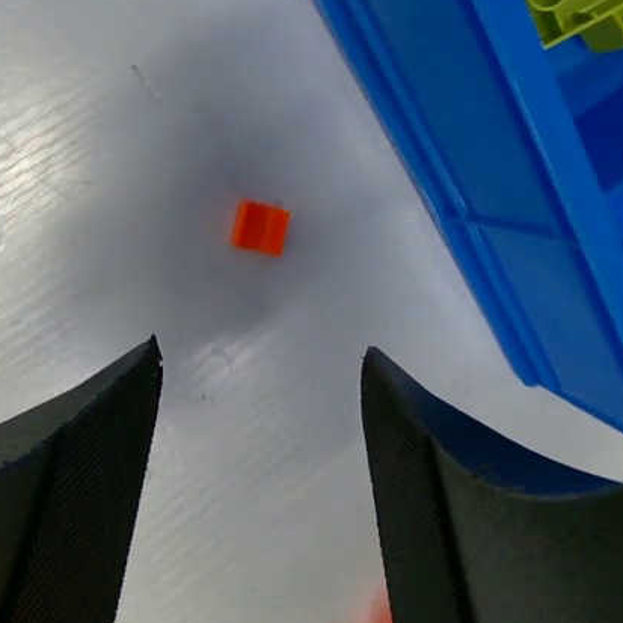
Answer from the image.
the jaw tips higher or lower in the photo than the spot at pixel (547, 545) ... higher
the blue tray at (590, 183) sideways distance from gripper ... right 77 mm
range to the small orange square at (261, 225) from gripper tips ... 64 mm
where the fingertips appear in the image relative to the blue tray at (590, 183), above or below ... below
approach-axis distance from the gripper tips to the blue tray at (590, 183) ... 24 mm
